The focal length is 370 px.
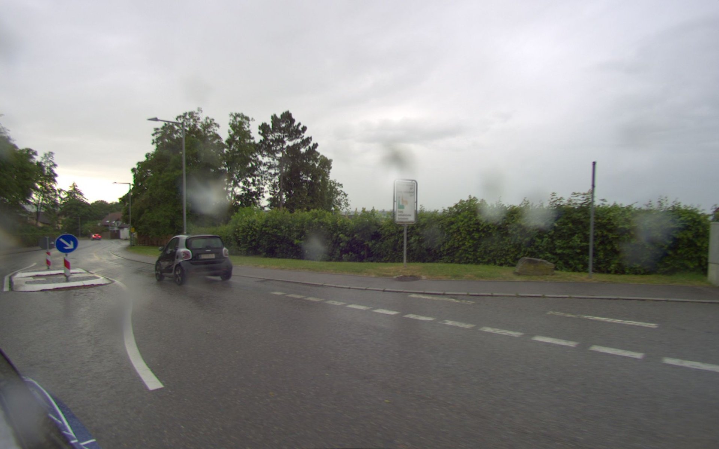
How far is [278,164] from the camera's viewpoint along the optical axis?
52445 millimetres

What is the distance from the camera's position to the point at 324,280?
11047 mm

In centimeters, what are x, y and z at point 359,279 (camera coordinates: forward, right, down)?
(1076, 16, 158)

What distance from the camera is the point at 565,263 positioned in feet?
38.9

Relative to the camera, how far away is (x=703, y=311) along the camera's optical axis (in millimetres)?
6314

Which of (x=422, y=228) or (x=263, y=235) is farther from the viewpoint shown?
(x=263, y=235)

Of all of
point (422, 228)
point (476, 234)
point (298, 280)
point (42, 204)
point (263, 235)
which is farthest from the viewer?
point (42, 204)

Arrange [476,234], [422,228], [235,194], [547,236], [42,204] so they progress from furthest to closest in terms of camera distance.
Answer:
[42,204], [235,194], [422,228], [476,234], [547,236]

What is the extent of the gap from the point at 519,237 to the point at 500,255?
1040 mm

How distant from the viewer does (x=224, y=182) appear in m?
47.2

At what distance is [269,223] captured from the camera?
23939 mm

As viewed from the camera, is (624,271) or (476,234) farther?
(476,234)

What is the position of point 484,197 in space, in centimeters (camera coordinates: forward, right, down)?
(1381, 482, -93)

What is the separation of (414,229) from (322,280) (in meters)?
6.27

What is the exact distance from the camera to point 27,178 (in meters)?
58.5

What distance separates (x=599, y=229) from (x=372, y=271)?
6971mm

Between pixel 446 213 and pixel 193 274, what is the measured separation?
9920 mm

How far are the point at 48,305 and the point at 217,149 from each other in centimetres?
4097

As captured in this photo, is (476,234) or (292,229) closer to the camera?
(476,234)

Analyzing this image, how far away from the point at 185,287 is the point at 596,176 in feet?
37.1

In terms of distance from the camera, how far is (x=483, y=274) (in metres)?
10.00

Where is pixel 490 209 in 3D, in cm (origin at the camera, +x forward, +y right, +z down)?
(1389, 506, -50)

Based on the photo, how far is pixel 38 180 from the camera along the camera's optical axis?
6182 cm
